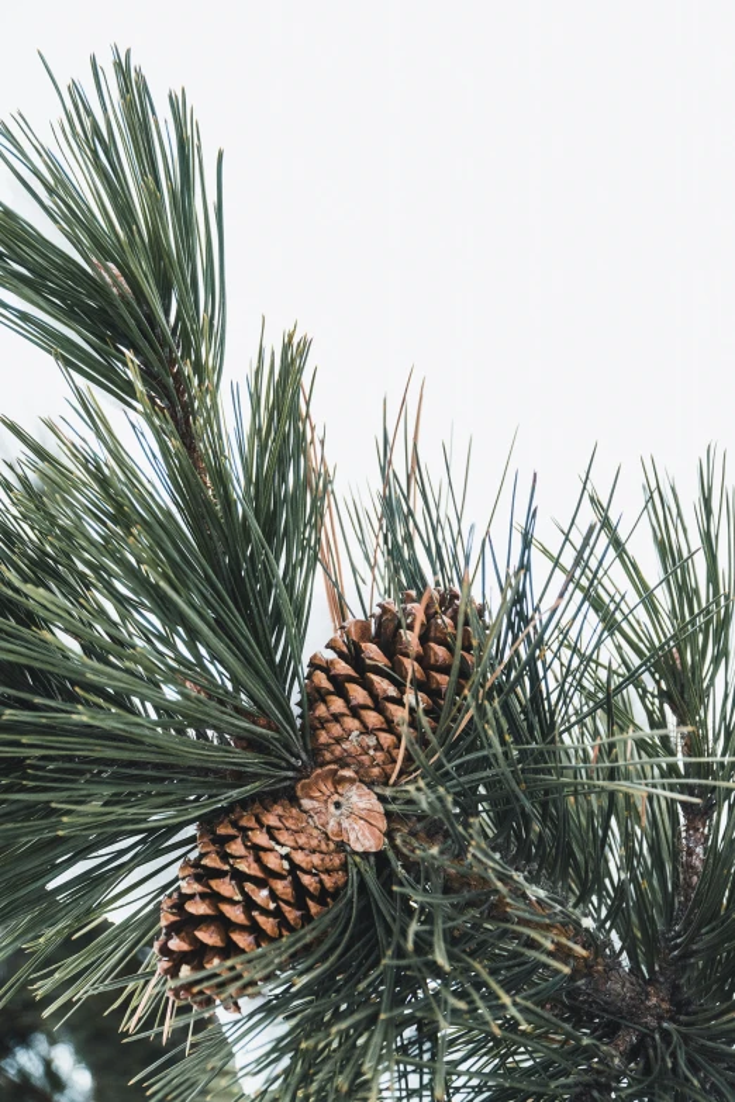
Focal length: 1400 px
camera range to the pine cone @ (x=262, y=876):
40.2 centimeters
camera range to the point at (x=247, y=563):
42.2 centimeters
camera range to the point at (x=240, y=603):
43.0 centimeters
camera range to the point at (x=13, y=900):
41.5 centimeters
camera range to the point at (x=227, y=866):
40.3 centimeters
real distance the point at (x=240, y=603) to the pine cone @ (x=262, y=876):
8.3 centimeters
